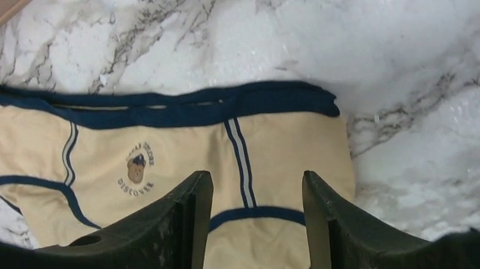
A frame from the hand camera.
Quick one: fingertip distance to the underwear at (88, 158)?
A. 18 cm
B. 7 cm
C. 11 cm
D. 30 cm
A. 18 cm
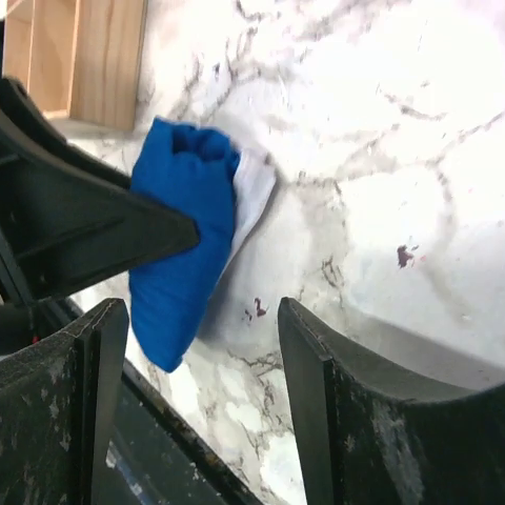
Quick one: fingertip distance to the blue cloth at (186, 165)?
A. 7 cm
B. 11 cm
A. 7 cm
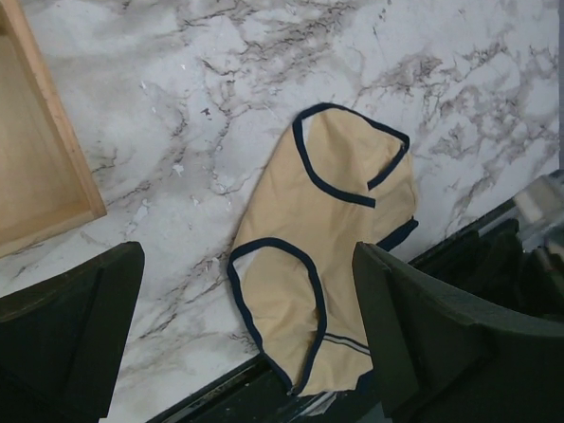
Quick one: fingertip distance to the cloth at (335, 188)?
A. 21 cm
B. 15 cm
A. 21 cm
